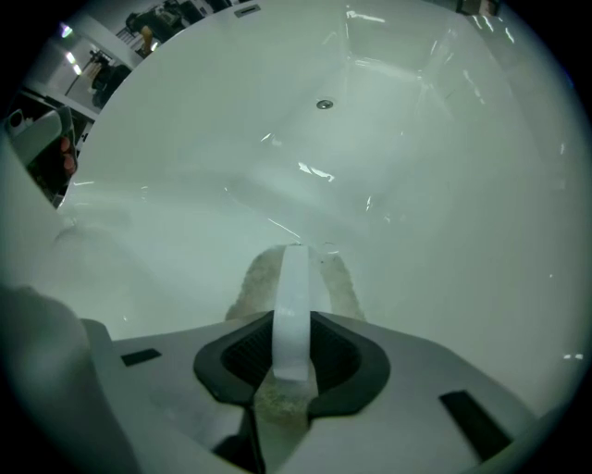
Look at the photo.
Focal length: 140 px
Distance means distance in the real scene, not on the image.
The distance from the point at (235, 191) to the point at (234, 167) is 90 millimeters.
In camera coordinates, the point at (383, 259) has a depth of 314 millimeters.
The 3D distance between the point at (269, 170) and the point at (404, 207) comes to 414 millimeters.
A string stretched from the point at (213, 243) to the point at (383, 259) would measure 456 millimeters.
